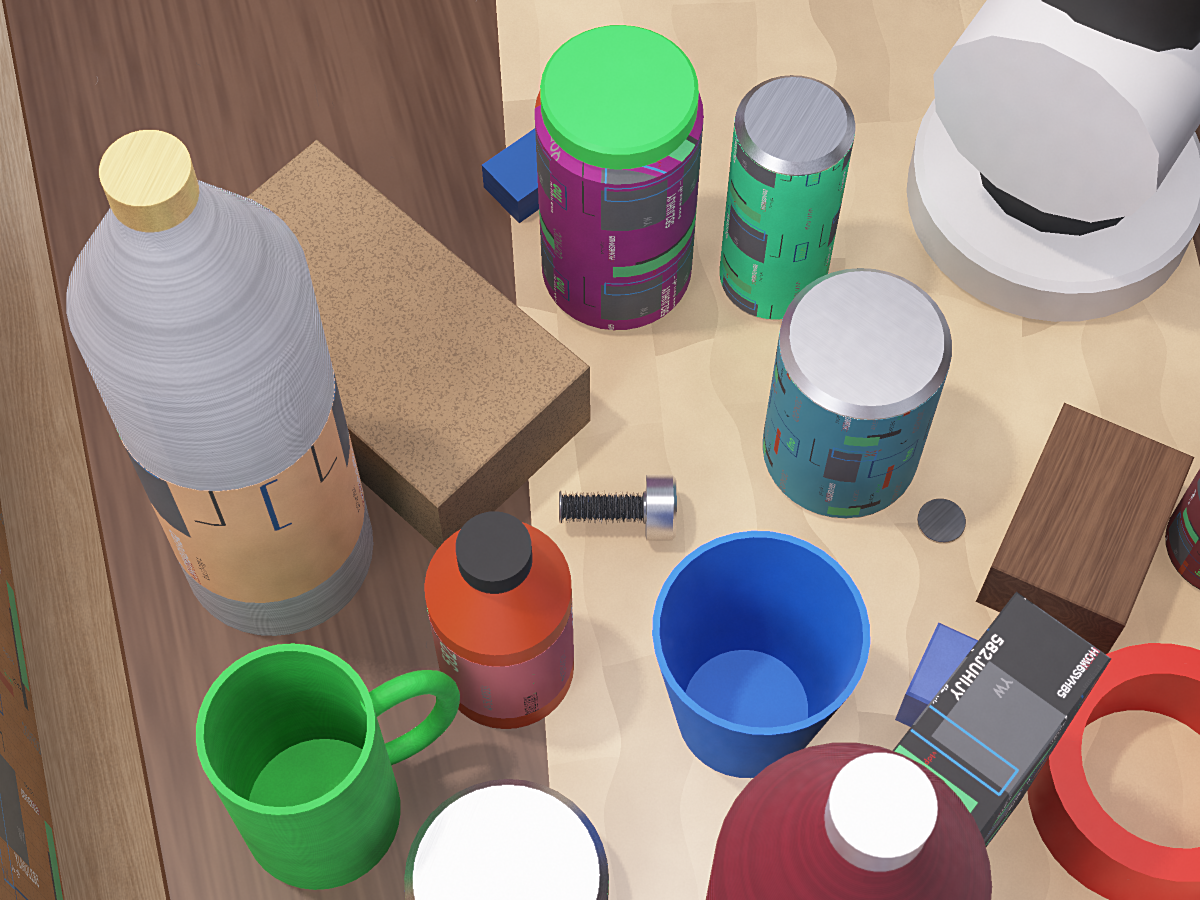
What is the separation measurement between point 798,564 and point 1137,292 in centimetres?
25.6

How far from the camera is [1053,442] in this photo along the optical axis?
3.036ft

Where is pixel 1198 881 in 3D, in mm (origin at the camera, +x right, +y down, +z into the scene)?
(243, 175, 831)

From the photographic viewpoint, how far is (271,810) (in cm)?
77.6

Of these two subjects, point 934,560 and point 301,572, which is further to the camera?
point 934,560

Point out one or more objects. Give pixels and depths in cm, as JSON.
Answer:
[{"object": "bottle", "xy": [222, 389], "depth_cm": 72.2}, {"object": "block", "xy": [1088, 525], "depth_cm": 90.7}]

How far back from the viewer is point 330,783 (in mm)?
894

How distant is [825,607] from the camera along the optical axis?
85.9 centimetres

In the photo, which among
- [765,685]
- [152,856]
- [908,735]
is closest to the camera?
[908,735]

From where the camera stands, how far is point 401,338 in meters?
0.933

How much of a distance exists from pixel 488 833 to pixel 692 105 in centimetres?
32.0

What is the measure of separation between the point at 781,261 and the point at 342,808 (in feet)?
1.084

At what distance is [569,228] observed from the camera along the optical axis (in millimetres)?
924

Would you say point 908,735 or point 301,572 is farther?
point 301,572

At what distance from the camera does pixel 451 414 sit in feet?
3.005

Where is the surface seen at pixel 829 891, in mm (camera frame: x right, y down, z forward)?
(67, 129, 598)

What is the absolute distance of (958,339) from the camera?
3.272 feet

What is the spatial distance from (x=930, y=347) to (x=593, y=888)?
0.878 ft
